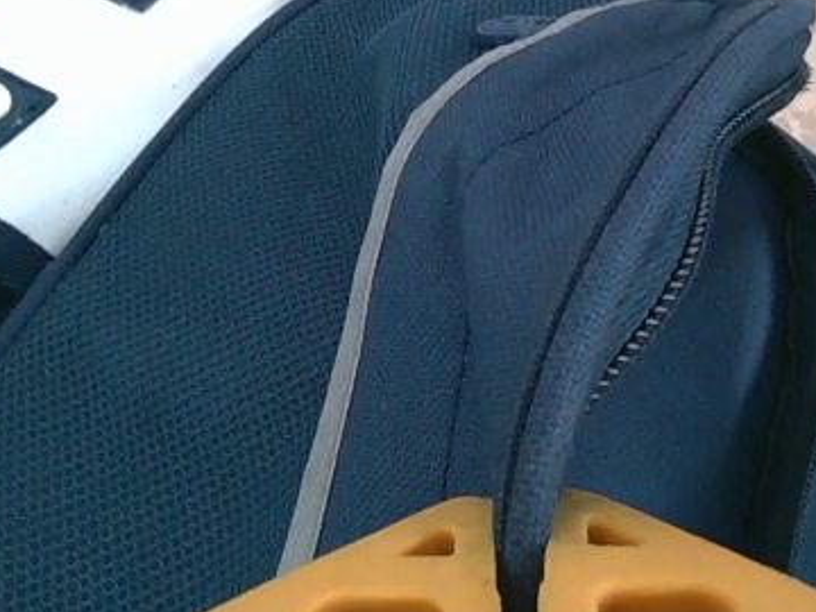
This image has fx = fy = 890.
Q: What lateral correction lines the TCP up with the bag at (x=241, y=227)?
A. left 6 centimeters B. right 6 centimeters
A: A
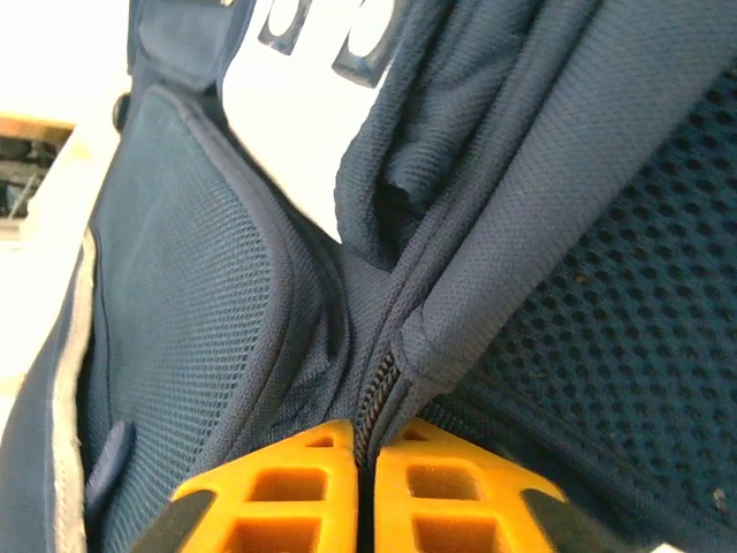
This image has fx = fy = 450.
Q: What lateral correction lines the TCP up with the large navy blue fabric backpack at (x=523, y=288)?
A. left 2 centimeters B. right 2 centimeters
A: B
